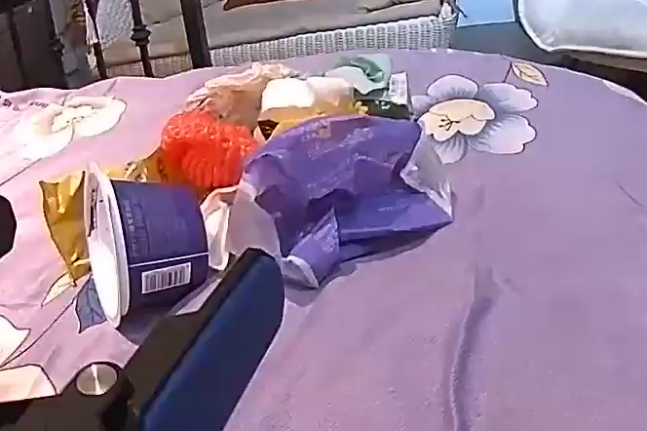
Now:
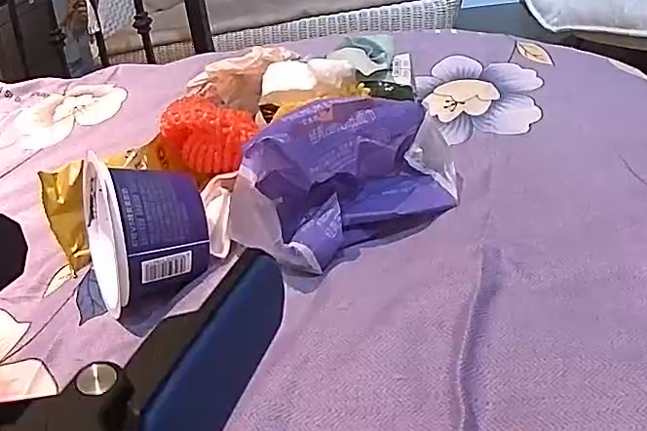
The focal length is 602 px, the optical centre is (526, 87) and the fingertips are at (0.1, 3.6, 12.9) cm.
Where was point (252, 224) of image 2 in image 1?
[251, 237]
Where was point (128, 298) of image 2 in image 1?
[127, 307]
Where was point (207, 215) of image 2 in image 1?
[206, 228]
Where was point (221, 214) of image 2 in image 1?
[220, 227]
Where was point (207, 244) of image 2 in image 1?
[206, 256]
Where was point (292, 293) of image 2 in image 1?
[290, 304]
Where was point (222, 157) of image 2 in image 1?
[221, 171]
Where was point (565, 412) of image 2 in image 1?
[554, 425]
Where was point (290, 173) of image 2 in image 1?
[289, 188]
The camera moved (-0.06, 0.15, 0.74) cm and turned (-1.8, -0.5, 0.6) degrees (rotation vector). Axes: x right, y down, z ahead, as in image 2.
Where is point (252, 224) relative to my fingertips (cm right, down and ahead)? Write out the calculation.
Same point in image 1: (251, 237)
Lens distortion: too large to triangulate
Depth ≈ 28.1 cm
Right of the camera ≈ -14.1 cm
Down from the camera ≈ 7.0 cm
Offset = (right, down, depth) − fingertips = (-14.1, 7.0, 28.1) − (0.1, 3.6, 12.9) = (-14.2, 3.4, 15.2) cm
Would the fingertips close on that exact spot? no
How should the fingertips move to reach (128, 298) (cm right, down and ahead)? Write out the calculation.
Same point in image 1: (127, 307)
Lens distortion: too large to triangulate
Depth ≈ 23.9 cm
Right of the camera ≈ -20.0 cm
Down from the camera ≈ 10.6 cm
Offset = (right, down, depth) − fingertips = (-20.0, 10.6, 23.9) − (0.1, 3.6, 12.9) = (-20.1, 7.0, 11.0) cm
Would the fingertips close on that exact spot? no
